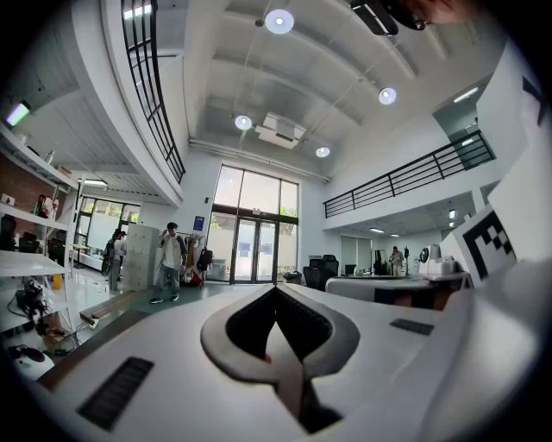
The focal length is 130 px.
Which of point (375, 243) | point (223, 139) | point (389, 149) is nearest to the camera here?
point (389, 149)

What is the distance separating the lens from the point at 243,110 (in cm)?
360.3

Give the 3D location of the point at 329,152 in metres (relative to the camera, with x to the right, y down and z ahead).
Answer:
(1.990, -2.570, 4.298)

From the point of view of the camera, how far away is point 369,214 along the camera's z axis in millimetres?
3666

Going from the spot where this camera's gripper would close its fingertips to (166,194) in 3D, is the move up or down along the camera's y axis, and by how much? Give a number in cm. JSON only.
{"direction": "up", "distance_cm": 72.6}

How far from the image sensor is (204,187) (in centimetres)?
403.8

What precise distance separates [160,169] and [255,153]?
11.355 feet

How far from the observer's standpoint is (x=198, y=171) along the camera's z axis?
4.035 metres

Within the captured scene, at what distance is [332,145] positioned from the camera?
5012 mm

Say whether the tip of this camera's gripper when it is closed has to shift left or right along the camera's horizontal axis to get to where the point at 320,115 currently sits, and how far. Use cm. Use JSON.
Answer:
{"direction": "right", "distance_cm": 159.5}

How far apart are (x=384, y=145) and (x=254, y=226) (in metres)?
5.362

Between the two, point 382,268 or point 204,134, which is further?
point 382,268

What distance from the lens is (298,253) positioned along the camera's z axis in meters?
5.045

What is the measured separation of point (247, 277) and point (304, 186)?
449.1 centimetres

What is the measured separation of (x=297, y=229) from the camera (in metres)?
5.425

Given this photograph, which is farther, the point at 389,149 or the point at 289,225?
the point at 289,225

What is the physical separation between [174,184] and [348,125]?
6.151m

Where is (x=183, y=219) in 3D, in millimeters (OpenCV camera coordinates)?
(-2851, -64, 3570)

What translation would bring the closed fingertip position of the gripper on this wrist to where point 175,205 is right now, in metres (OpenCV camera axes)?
(-2.972, -0.552, 3.213)

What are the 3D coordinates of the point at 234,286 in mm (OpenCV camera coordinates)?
(-1322, 2082, 3864)

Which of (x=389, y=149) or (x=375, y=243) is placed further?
(x=375, y=243)

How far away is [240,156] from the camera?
4.522 metres

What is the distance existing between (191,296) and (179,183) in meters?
3.459

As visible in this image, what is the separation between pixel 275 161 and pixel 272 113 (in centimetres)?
175.2

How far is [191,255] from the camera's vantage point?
3168mm

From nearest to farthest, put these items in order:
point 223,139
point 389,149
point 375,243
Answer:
point 389,149, point 223,139, point 375,243

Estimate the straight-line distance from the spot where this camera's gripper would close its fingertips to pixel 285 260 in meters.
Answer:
5.090
